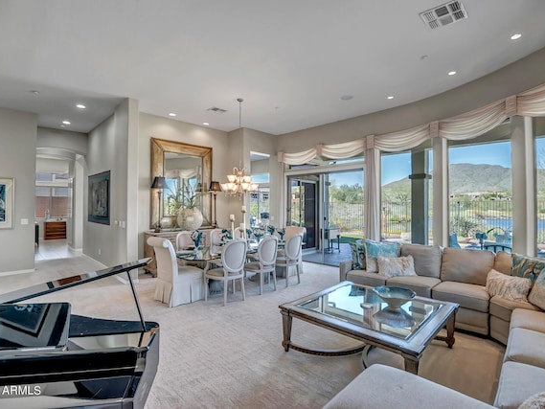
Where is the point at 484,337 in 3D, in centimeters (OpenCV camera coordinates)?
(234, 147, 302)

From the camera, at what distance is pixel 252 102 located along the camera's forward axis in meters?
5.38

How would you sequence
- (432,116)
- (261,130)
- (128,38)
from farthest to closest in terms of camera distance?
1. (261,130)
2. (432,116)
3. (128,38)

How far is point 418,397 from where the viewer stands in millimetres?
1426

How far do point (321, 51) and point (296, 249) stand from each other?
327 cm

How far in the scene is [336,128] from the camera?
6696 millimetres

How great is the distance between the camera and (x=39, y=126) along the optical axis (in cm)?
721

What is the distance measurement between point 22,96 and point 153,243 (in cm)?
395

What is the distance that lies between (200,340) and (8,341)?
1.81 metres

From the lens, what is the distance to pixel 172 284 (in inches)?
158

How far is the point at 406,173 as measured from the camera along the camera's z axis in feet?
18.6

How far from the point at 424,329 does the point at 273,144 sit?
6.40m

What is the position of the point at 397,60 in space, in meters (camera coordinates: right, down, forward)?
(1.75, -2.00, 3.83)

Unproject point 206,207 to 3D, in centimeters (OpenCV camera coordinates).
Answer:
(-165, 7, 699)

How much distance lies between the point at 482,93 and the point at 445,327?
365 cm

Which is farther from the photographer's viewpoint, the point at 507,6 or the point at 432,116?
the point at 432,116

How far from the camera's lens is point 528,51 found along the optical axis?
3.58 m

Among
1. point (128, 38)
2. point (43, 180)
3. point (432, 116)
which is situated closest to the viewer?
point (128, 38)

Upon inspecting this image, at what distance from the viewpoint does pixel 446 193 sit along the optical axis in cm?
496

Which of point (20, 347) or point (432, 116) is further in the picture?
point (432, 116)

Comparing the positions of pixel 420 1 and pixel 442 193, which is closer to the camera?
pixel 420 1

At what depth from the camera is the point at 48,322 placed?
5.55ft

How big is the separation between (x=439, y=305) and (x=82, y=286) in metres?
5.65
